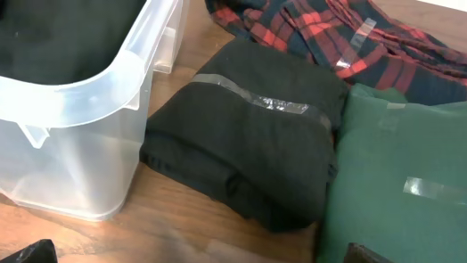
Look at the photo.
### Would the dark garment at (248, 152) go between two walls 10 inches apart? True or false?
True.

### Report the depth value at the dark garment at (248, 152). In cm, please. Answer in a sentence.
Seen from the camera, the dark garment at (248, 152) lies at a depth of 19.9 centimetres.

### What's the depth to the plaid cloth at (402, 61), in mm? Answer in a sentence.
The plaid cloth at (402, 61) is at a depth of 287 millimetres.

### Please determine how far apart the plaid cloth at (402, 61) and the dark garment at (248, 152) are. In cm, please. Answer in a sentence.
The actual distance between the plaid cloth at (402, 61) and the dark garment at (248, 152) is close to 21.3 centimetres.

